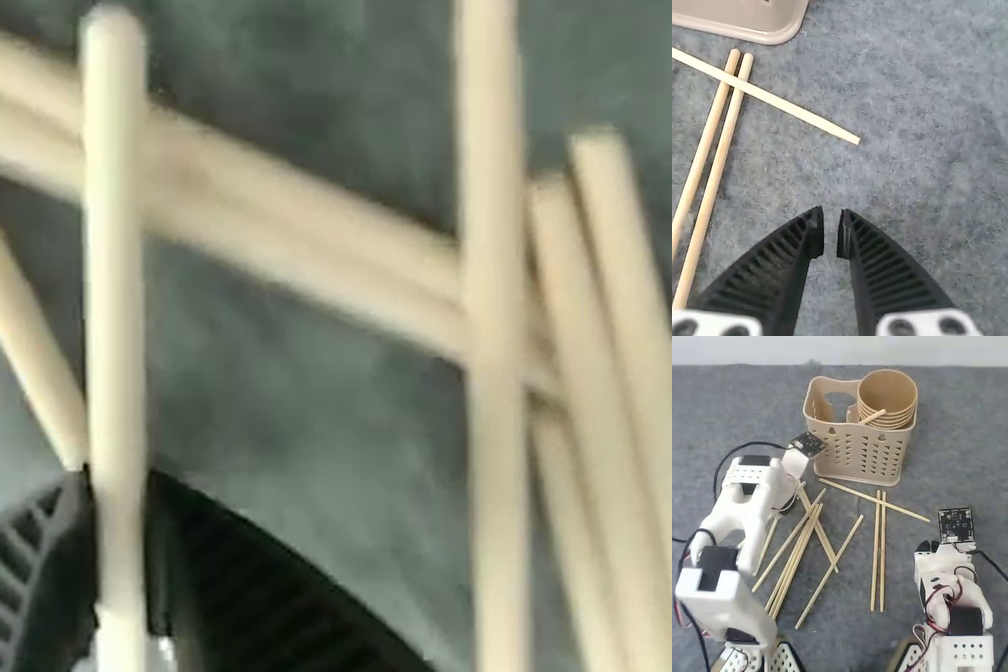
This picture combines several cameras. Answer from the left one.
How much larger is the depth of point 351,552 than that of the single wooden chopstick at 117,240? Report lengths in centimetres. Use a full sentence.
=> Seen from the camera, point 351,552 lies further off than the single wooden chopstick at 117,240 by about 2.2 centimeters.
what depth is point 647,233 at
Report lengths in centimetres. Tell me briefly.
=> The camera is separated from point 647,233 by 12.2 centimeters.
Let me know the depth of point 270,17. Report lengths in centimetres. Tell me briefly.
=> Point 270,17 sits 11.3 centimeters from the camera.
